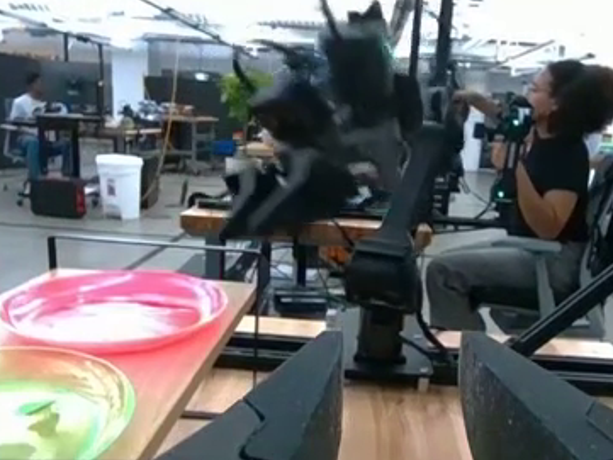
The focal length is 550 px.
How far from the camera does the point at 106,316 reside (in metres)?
0.436

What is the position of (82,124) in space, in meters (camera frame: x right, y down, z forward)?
(-2.045, -0.962, 5.317)

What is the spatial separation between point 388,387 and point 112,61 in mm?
5263

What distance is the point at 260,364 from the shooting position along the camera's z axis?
685 millimetres

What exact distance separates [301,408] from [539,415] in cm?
3.1

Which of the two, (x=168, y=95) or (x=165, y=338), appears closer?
(x=165, y=338)

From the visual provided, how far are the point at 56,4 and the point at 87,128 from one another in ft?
3.590

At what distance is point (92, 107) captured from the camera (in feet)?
17.519

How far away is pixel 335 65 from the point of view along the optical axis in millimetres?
473

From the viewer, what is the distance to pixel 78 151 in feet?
17.535

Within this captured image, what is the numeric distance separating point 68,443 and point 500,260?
165.4 cm

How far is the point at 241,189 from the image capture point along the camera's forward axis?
1.589ft

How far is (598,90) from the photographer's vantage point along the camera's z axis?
158.0 cm

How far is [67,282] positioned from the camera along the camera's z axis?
0.473 meters

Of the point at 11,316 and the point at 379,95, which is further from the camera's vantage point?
the point at 379,95

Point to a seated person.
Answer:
[534,173]

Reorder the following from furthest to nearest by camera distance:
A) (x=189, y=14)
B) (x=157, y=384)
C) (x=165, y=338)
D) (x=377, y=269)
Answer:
(x=189, y=14), (x=377, y=269), (x=165, y=338), (x=157, y=384)

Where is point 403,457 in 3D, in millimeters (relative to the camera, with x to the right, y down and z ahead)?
(93, 219, 510)
